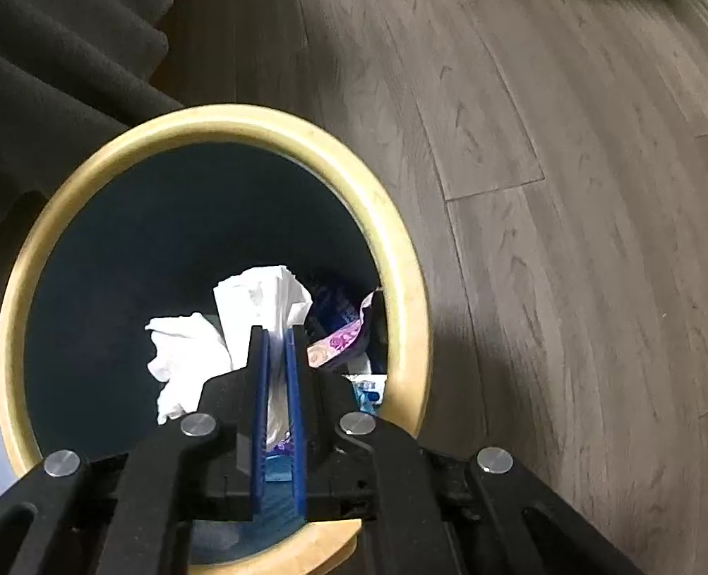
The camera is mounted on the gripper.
Question: The spot at pixel (404, 262) is less than 0.07m from camera, true?
Answer: no

Question: How far is the spot at pixel (82, 87) from where the picture was taken (meters)?
Answer: approx. 0.301m

Question: Estimate the true distance between the spot at pixel (404, 262) and the spot at pixel (619, 185). Report lengths in meters.
Answer: approx. 0.388m

Question: Along the viewing direction, how far away is the spot at pixel (619, 185) (meters)?
Answer: approx. 0.415m

Question: Can you tell how far the spot at pixel (396, 528) is from the camera (meters)?
Answer: approx. 0.058m

